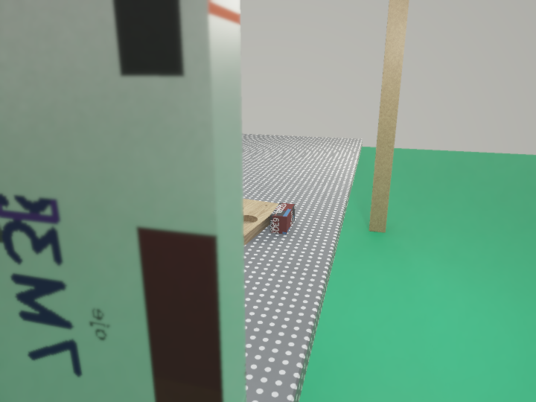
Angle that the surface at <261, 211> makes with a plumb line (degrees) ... 90
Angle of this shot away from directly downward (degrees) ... 72
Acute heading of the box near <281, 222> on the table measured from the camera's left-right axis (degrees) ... 75
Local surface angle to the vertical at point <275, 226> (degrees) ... 0
